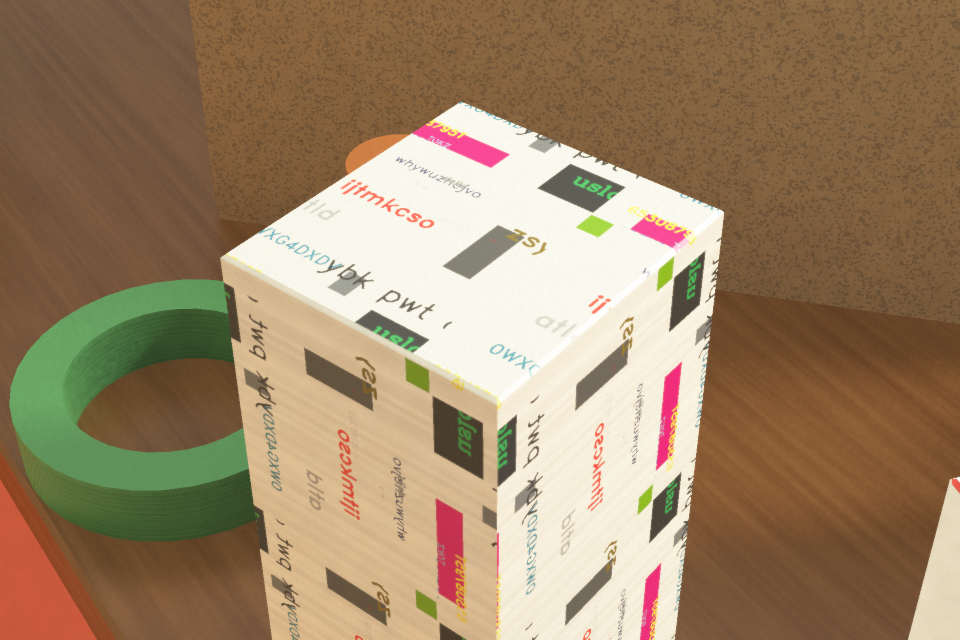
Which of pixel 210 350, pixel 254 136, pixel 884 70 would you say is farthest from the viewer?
pixel 254 136

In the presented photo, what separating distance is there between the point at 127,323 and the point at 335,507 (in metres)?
0.273

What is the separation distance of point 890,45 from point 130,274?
12.07 inches

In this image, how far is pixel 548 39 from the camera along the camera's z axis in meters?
0.567

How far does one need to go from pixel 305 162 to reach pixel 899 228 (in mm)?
234

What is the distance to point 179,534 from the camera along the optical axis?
514mm

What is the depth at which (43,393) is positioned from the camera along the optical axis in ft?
1.759

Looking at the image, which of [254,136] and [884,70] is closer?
[884,70]

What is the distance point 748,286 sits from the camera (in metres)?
0.614

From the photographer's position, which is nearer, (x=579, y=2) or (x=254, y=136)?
(x=579, y=2)

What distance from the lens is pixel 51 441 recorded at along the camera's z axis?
518mm

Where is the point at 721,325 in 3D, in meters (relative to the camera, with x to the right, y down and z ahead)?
(0.093, 0.002, 0.601)

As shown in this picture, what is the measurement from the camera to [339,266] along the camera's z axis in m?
0.293

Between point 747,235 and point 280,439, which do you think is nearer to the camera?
point 280,439

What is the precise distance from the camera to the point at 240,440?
518mm

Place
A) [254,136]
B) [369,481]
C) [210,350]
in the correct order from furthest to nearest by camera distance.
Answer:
[254,136] → [210,350] → [369,481]

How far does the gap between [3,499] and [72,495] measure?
4.294 ft

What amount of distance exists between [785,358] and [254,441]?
1.010 ft

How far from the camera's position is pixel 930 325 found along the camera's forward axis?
0.601m

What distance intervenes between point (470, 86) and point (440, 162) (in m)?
0.273

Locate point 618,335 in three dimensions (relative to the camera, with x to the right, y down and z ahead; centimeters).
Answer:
(2.6, 0.3, 29.1)

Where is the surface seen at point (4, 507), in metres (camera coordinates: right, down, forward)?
(-0.531, 0.209, 1.739)

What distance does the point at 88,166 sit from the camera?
689 millimetres
